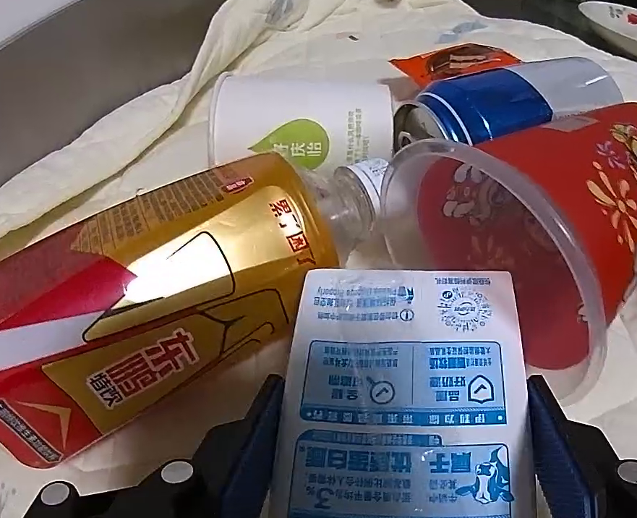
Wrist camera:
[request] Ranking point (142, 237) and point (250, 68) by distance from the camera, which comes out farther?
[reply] point (250, 68)
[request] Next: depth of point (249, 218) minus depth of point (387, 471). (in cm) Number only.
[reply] 4.3
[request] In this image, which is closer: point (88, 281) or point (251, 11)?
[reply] point (88, 281)
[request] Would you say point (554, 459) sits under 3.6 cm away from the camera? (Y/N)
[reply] N.
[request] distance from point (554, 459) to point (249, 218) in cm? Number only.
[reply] 10.8
